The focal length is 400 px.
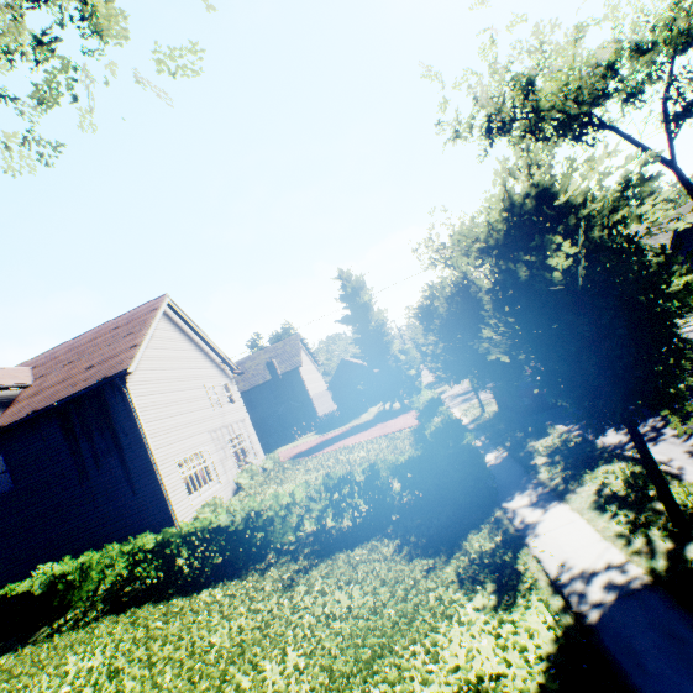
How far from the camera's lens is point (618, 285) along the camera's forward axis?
4.88 m

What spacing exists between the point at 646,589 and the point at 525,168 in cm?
613

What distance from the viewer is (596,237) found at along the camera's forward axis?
498cm

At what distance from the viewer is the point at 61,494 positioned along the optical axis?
16.7 metres

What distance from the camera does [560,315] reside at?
5.47 m

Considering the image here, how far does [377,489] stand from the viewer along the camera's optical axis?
11.1 m

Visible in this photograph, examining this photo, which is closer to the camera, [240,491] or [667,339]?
[667,339]

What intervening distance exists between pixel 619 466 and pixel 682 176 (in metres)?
24.3

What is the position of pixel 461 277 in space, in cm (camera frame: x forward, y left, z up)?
(1319, -390, 234)

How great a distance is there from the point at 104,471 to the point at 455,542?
14.5m

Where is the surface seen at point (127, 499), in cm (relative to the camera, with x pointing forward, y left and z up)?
(1630, 875, -614)

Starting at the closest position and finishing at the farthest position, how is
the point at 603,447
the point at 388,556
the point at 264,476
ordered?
the point at 388,556, the point at 603,447, the point at 264,476

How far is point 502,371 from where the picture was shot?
12996 mm

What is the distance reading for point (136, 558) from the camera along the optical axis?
12.0 m

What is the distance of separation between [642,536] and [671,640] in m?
2.05

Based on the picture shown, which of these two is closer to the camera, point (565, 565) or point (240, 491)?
point (565, 565)

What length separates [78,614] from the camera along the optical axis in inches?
462

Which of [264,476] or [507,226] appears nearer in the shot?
[507,226]

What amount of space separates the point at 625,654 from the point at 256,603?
22.8 ft

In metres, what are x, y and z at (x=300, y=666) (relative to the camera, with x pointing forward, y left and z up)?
(6.40, 0.71, -5.07)

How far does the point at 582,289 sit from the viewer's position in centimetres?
524

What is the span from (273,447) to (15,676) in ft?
105

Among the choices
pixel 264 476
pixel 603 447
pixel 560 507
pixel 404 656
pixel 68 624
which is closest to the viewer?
pixel 404 656
